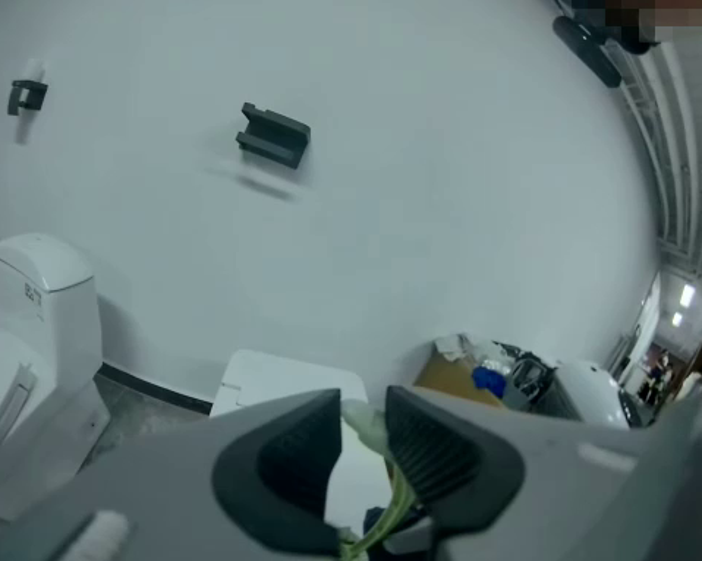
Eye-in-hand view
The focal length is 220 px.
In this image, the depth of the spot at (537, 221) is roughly 738 millimetres.
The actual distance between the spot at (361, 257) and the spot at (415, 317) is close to 319 millimetres.
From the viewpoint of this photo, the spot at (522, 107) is 572 millimetres away.
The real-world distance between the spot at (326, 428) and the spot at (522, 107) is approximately 1101 millimetres.
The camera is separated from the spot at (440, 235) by 698 millimetres.
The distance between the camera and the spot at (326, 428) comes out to 95 millimetres.
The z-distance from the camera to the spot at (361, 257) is 685 millimetres.
